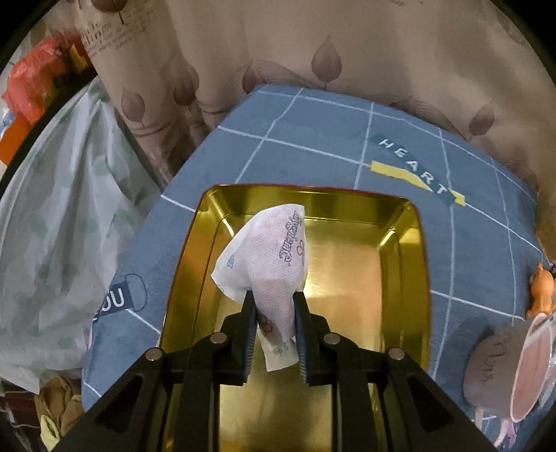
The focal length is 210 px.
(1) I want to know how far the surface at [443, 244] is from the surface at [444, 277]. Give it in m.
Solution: Around 0.037 m, point to point.
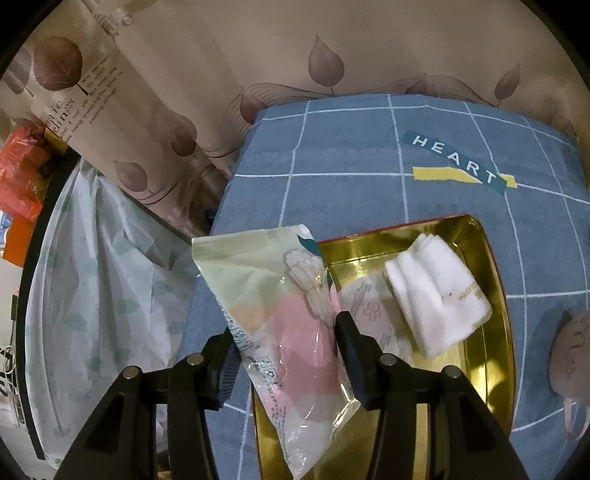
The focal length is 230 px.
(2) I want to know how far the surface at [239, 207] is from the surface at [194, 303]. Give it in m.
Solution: Around 0.117 m, point to point.
